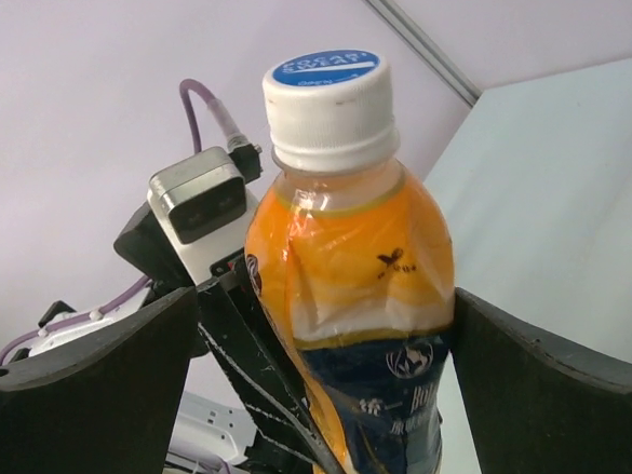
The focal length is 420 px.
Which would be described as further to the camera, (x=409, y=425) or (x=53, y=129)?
(x=53, y=129)

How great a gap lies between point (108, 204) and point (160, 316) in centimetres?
75.5

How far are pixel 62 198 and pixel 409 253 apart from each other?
0.814 meters

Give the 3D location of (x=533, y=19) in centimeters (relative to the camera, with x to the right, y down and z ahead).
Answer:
(34.5, -34.4, 66.6)

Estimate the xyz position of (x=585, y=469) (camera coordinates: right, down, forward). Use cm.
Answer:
(4.5, 3.9, 6.8)

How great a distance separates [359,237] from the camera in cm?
10.4

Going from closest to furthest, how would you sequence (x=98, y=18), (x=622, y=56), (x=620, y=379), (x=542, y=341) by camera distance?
(x=620, y=379) < (x=542, y=341) < (x=622, y=56) < (x=98, y=18)

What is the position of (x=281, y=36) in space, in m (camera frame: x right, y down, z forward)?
(-0.066, -0.387, 0.821)

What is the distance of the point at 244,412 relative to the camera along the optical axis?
1.944 feet

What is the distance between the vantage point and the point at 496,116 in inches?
32.04

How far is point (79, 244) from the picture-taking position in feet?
2.566

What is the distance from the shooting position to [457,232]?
71.2cm

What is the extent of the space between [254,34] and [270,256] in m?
0.799

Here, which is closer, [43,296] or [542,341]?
[542,341]

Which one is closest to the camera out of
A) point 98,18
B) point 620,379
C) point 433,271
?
point 620,379

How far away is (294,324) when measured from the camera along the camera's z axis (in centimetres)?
11.8

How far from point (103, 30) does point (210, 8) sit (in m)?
0.189

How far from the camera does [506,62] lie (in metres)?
0.789

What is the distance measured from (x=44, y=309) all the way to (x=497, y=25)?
95.9 cm

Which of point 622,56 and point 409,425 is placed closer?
point 409,425

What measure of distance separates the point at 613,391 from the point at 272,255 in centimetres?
8.0

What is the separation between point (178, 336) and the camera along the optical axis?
0.427 feet

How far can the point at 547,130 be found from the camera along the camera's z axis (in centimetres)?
67.0
